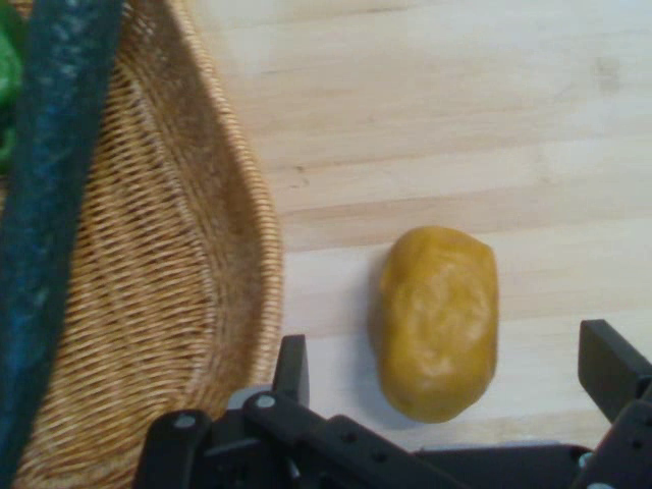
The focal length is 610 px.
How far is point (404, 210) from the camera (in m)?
0.341
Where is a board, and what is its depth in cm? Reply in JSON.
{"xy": [458, 132], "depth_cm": 35.0}
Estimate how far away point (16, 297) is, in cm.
28.6
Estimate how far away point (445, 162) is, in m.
0.346
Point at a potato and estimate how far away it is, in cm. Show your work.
Location: (438, 321)
Edge pixels: (433, 226), (433, 423)
Apparent size = 423 - 226 = 197 px
Actual size ≈ 9.3 cm
Depth = focal length · actual size / apparent size = 610 · 9.3 / 197 = 28.8 cm
